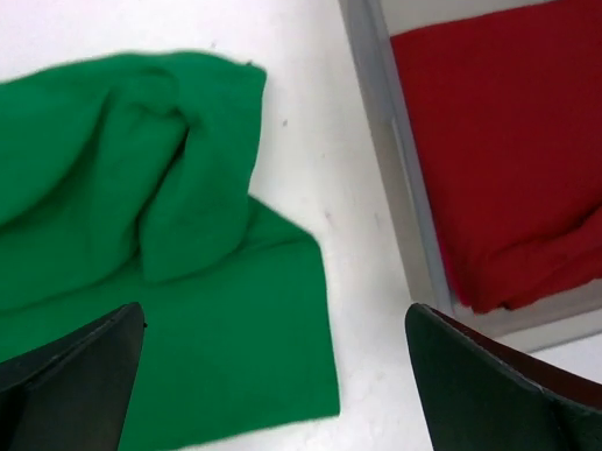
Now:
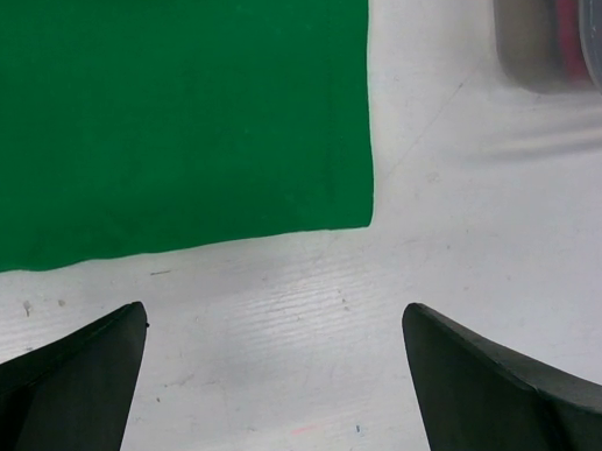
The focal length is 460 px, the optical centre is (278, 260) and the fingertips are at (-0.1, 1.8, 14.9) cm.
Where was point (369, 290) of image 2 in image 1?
out of view
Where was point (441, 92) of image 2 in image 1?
[378, 319]
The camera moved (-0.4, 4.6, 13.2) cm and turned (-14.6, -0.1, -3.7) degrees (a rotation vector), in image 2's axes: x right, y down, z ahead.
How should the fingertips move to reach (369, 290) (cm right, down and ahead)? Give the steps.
Same point in image 1: out of view, so can't triangulate
Estimated depth ≈ 24.9 cm
Right of the camera = (x - centre x) * depth / focal length = (369 - 278) * 24.9 / 460 = 4.9 cm
Down from the camera = (y - centre y) * depth / focal length = (290 - 260) * 24.9 / 460 = 1.6 cm
From the fingertips = (right, down, depth) - fingertips = (4.9, 1.6, 24.9) - (-0.1, 1.8, 14.9) = (5.0, -0.2, 10.0) cm
Between the fingers? no
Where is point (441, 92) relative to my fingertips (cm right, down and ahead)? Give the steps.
Same point in image 1: (378, 319)
Lens distortion: small
Corrected for the turn = (378, 319) rotated by (14.6, 0.1, 3.7) degrees = (378, 208)
Disparity in y = 208 - 92 = 116 px
Pixels from centre = 208 - 260 = -52 px
Depth = (focal length * move down - pixels from centre * move ahead) / disparity = (460 * 4.6 - (-52) * 13.2) / 116 = (2116 - (-686.4)) / 116 = 2802.4 / 116 = 24.2 cm
Right of the camera = (x - centre x) * depth / focal length = (441 - 278) * 24.2 / 460 = 8.6 cm
Down from the camera = (y - centre y) * depth / focal length = (92 - 260) * 24.2 / 460 = -8.8 cm
From the fingertips = (right, down, depth) - fingertips = (8.6, -8.8, 24.2) - (-0.1, 1.8, 14.9) = (8.7, -10.6, 9.3) cm
Between the fingers? no
